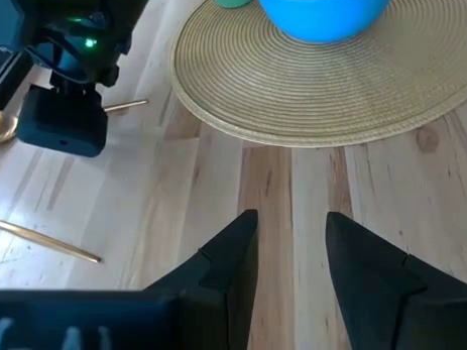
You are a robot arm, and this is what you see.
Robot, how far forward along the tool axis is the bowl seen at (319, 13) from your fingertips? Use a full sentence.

The along-axis distance from the fingertips to the bowl seen at (319, 13) works out to 23.2 centimeters.

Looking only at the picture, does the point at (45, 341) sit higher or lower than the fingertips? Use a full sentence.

In the picture, the point at (45, 341) appears lower than the fingertips.

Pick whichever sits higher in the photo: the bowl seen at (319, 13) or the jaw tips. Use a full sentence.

The bowl seen at (319, 13) is higher in the photo.

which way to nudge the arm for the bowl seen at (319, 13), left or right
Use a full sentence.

With respect to the fingers, the bowl seen at (319, 13) is located on the right.

